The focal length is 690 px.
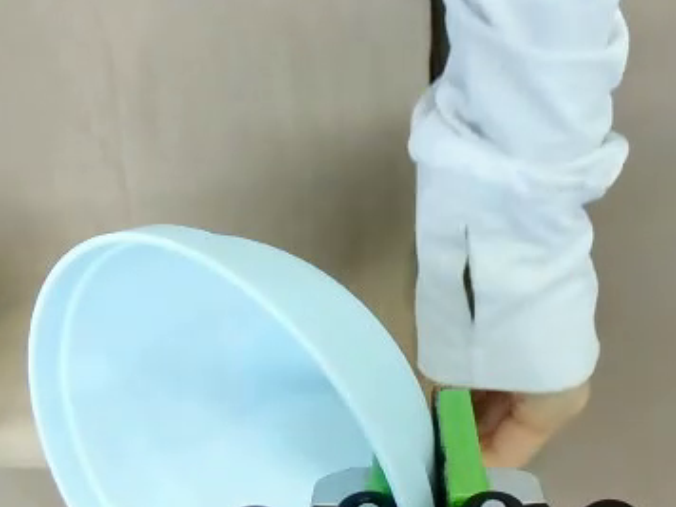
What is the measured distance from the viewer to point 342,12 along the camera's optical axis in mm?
337

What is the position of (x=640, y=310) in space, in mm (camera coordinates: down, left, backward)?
(30, -154, -328)

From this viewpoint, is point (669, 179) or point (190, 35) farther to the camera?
point (190, 35)

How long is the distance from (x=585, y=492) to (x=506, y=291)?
0.670 feet

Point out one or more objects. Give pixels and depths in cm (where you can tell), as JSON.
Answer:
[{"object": "white sleeve", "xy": [534, 92]}, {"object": "light blue bowl", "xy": [211, 405], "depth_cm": 18.1}]

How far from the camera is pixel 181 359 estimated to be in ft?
0.58

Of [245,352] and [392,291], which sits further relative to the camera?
[392,291]

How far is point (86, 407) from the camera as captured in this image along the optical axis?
0.586ft

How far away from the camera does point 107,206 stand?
16.34 inches

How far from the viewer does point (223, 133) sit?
37.8cm

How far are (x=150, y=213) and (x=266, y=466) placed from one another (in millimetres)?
255

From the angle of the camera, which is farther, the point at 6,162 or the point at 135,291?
the point at 6,162

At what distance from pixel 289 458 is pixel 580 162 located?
0.13 m

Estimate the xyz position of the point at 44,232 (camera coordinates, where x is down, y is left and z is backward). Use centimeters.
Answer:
(-1.3, 19.9, -43.9)

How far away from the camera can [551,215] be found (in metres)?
0.21

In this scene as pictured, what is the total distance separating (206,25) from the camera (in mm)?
367

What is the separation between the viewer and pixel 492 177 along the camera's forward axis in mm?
214
